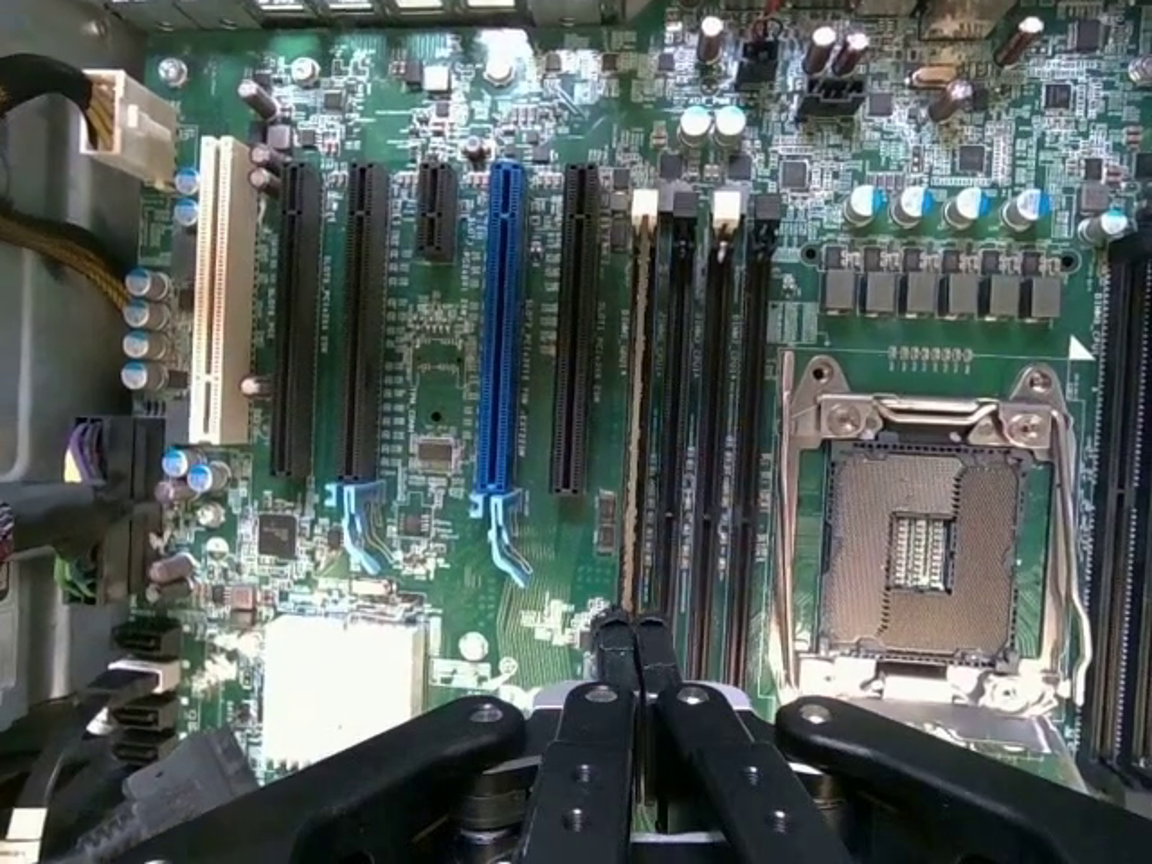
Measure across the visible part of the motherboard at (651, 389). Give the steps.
True size ≈ 26.9 cm
Edges: (128, 386), (1100, 392)
Apparent size = sqrt((1100 - 128)^2 + (392 - 386)^2) = 972 px
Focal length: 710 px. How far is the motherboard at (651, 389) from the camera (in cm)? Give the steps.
Distance from the camera = focal length * true size / apparent size = 710 * 26.9 / 972 = 19.6 cm
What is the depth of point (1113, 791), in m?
0.17
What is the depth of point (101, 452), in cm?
18.8
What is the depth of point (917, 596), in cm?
18.8
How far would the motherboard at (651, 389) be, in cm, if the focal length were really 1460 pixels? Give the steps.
Distance from the camera = focal length * true size / apparent size = 1460 * 26.9 / 972 = 40.4 cm
